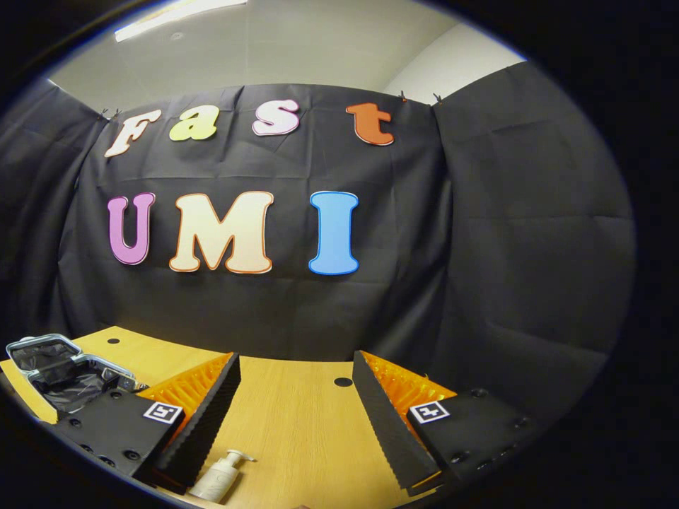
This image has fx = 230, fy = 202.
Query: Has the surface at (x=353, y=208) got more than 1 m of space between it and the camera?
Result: no
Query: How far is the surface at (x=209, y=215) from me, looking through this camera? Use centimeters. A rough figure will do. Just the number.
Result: 72
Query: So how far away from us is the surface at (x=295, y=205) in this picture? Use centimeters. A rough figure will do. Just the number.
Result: 80
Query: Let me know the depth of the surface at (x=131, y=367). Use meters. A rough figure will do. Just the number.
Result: 0.40
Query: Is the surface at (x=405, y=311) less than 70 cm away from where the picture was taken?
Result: no
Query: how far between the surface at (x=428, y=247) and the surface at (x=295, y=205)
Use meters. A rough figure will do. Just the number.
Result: 0.56
